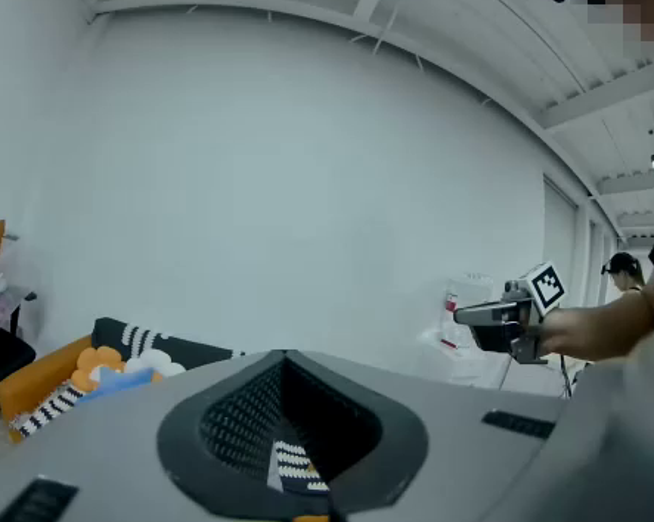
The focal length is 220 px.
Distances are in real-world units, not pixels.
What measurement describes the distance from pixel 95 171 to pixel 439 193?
2.152m

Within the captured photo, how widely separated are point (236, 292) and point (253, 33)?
170.3cm

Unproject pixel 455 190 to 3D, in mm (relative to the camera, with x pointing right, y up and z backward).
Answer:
(890, 455, -1429)

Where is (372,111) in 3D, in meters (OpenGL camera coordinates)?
(0.322, 0.927, -1.240)

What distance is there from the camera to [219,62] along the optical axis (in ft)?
3.147

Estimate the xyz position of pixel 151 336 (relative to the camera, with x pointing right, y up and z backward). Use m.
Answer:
(-0.901, -0.432, -0.931)

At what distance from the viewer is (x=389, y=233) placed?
4.258 ft

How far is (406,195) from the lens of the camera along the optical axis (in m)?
1.320

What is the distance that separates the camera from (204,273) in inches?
40.74

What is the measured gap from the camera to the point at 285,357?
106 millimetres

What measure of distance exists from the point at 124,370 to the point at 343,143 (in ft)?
5.569

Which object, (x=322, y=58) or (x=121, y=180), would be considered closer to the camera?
(x=121, y=180)

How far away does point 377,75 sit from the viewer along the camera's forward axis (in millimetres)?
1241

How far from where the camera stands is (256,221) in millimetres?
1093

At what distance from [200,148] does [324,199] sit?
2.445 feet

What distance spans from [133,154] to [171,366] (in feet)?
3.914

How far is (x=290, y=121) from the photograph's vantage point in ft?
3.630

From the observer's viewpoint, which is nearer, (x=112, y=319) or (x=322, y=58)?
(x=112, y=319)

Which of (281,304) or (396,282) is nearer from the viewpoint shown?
(281,304)

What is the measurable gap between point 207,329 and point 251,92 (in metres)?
1.384

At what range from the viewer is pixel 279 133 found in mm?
1095
